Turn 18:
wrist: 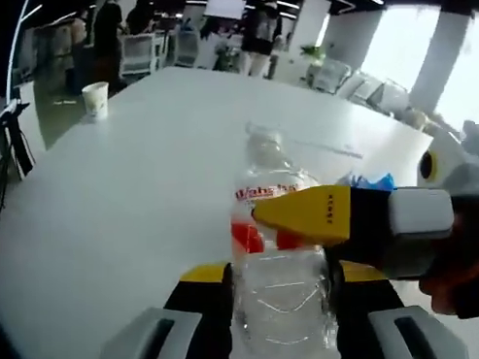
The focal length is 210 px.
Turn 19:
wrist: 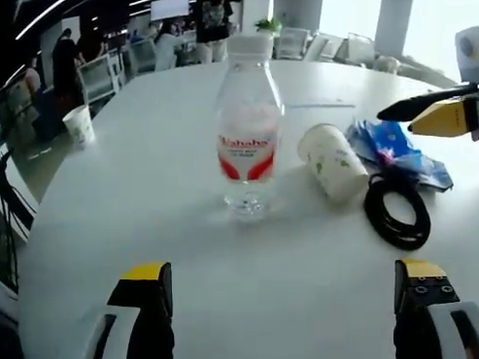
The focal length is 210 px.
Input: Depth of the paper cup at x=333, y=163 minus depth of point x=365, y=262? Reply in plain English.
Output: The gap is 0.04 metres.
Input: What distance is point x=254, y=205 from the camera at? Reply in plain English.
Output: I'd estimate 0.20 metres.
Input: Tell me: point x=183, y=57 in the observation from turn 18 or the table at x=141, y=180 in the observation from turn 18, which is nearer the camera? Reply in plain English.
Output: That's the table at x=141, y=180 in the observation from turn 18.
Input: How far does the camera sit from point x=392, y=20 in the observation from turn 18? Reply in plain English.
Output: Somewhere near 2.10 metres.
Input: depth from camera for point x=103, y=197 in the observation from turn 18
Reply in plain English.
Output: It's roughly 0.25 metres from the lens.
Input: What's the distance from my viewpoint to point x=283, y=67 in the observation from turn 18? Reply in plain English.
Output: Roughly 2.68 metres from the viewpoint.
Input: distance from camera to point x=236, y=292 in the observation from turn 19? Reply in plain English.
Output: I'd say 0.16 metres.
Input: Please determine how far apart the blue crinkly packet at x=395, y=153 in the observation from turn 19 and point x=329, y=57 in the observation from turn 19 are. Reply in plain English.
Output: Straight line: 2.68 metres.
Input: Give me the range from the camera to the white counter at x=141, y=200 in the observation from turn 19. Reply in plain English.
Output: The camera is 0.25 metres from the white counter at x=141, y=200 in the observation from turn 19.
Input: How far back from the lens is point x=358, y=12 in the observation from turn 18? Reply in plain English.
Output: It's about 3.11 metres away.
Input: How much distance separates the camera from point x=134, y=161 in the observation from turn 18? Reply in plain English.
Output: It's about 0.32 metres away.
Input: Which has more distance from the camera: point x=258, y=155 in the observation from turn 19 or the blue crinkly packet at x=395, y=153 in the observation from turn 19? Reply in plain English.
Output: I'd go with the blue crinkly packet at x=395, y=153 in the observation from turn 19.
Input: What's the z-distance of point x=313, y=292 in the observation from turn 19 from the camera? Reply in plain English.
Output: 0.16 metres, roughly.
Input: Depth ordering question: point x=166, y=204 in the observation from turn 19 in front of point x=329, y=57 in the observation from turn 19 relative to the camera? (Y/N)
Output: Y.
